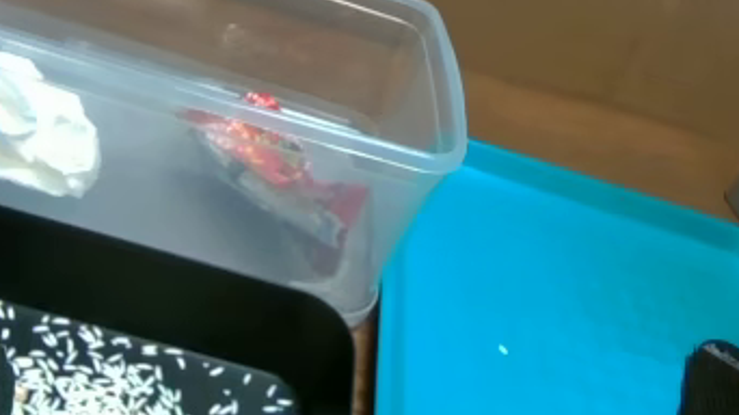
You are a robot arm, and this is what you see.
The gripper's remaining advance to be level with the white tissue at 9,128 is 17.4 cm.
For alignment with the white tissue at 9,128, the direction of travel is left.
